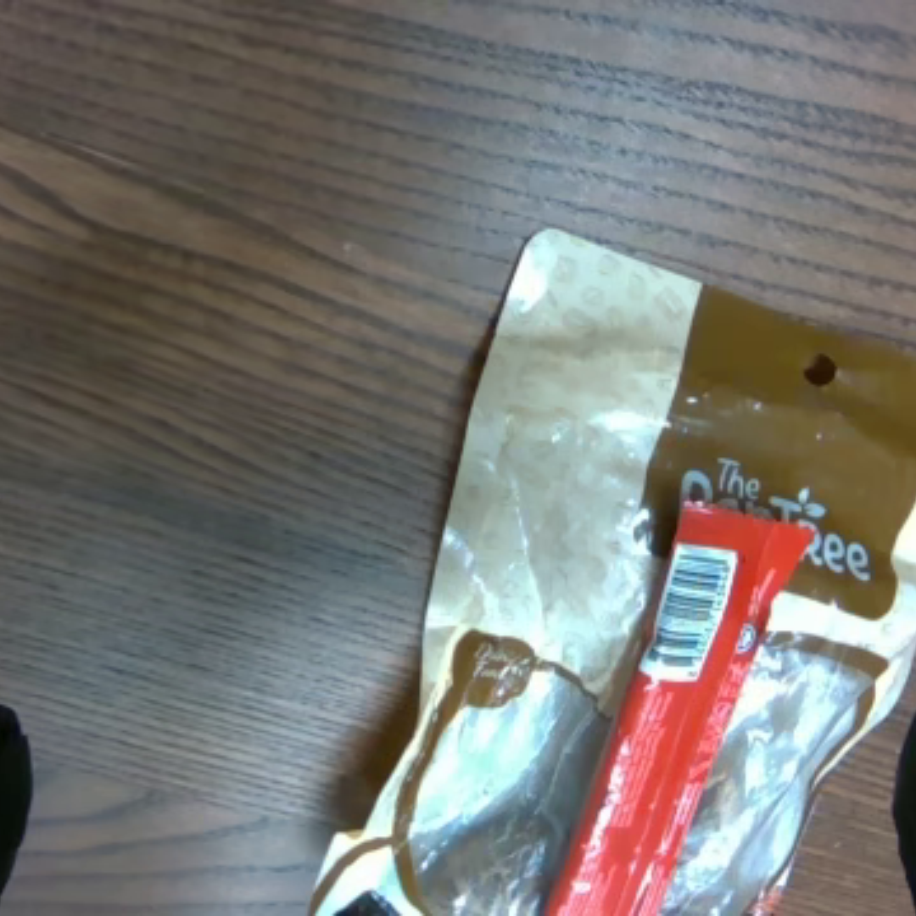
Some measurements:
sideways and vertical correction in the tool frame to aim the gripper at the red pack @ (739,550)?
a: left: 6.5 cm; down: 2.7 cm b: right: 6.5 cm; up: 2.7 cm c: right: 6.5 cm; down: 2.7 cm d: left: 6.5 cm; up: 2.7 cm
c
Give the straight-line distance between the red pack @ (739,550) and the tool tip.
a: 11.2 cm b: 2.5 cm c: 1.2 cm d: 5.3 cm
a
